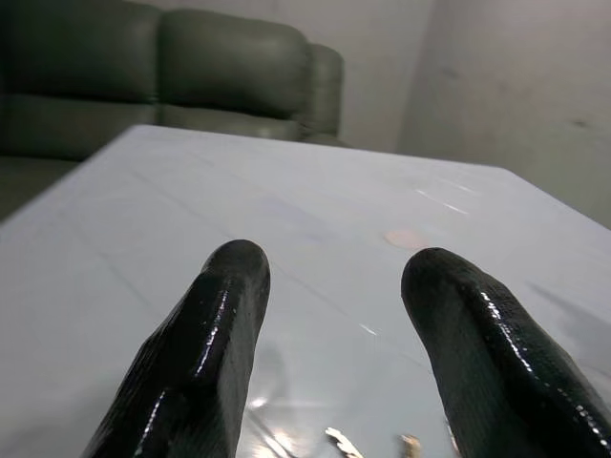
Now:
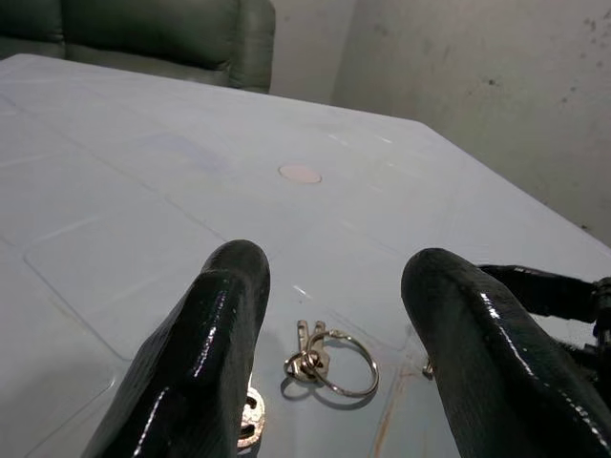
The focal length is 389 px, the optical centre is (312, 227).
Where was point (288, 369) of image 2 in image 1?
out of view
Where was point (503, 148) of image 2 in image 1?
[598, 192]
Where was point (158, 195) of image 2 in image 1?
[283, 270]
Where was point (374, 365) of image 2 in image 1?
out of view
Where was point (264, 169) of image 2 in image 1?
[369, 235]
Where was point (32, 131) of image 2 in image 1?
[163, 205]
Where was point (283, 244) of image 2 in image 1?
[409, 323]
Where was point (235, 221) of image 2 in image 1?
[358, 298]
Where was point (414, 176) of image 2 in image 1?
[515, 234]
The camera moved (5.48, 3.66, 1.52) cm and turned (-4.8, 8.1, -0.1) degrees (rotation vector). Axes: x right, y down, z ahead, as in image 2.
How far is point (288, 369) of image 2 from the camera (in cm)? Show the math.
Same point in image 1: out of view, so can't triangulate
Depth by eye ≈ 19.8 cm
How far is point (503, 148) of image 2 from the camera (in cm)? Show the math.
Same point in image 1: (598, 192)
Lens distortion: small
Corrected for the turn = (598, 192) rotated by (4.8, -8.1, 0.1) degrees = (523, 164)
Shift in x = 523 − 503 = 20 px
Pixels from centre = 523 − 312 = 211 px
Depth = (focal length × move right − pixels from centre × move ahead) / shift = (389 × 5.48 − 211 × 1.52) / 20 = (2131.72 − 320.72) / 20 = 1811 / 20 = 90.5 cm
